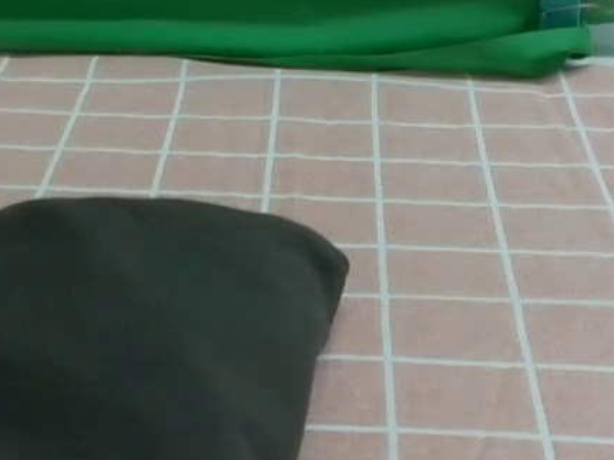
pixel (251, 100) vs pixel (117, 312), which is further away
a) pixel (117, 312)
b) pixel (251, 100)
b) pixel (251, 100)
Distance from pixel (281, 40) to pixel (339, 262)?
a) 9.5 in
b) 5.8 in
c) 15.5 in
a) 9.5 in
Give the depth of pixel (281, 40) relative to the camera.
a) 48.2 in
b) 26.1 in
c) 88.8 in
b) 26.1 in
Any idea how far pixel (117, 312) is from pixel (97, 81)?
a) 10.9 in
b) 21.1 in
a) 10.9 in
